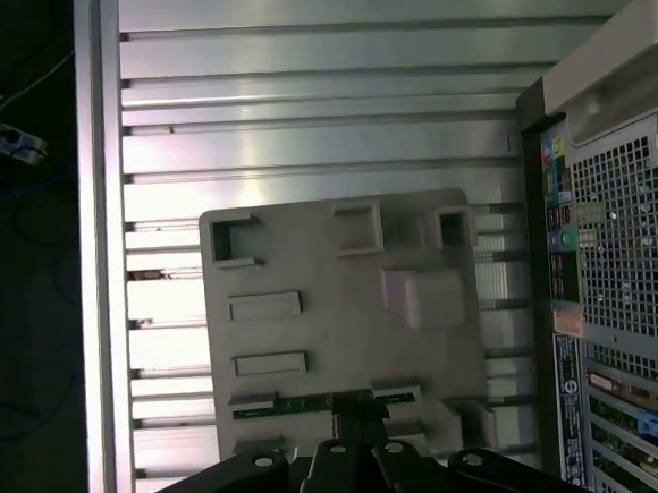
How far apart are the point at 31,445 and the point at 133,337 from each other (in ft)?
3.552

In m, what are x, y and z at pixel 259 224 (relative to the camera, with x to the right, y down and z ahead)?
(-0.056, -0.017, 0.360)

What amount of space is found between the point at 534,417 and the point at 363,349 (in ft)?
0.501

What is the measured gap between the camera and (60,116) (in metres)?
1.174

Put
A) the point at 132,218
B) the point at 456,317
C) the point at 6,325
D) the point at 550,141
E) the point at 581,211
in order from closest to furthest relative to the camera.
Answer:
the point at 456,317 → the point at 581,211 → the point at 550,141 → the point at 132,218 → the point at 6,325

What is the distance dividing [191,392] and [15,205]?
1.086 m

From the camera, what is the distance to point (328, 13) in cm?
37.4

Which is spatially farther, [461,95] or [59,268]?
[59,268]

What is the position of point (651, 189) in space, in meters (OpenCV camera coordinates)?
(0.175, -0.031, 0.241)

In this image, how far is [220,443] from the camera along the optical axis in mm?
350

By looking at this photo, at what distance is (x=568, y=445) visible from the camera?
34.7 cm

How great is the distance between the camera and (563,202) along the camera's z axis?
32.8 cm

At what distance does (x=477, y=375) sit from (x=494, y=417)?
0.136 feet

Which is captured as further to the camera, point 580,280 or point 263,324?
point 263,324

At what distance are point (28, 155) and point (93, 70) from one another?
3.240 ft

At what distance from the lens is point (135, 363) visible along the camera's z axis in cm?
36.1

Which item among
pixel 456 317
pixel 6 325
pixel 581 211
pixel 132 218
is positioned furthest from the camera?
pixel 6 325

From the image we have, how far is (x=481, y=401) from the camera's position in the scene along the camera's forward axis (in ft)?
1.176

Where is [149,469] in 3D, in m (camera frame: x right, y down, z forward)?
(-0.145, 0.180, 0.360)

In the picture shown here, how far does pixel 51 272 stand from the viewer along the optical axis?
1155 mm

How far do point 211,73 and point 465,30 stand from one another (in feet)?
0.709

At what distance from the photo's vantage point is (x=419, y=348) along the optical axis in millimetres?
359

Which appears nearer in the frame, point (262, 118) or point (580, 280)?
point (580, 280)
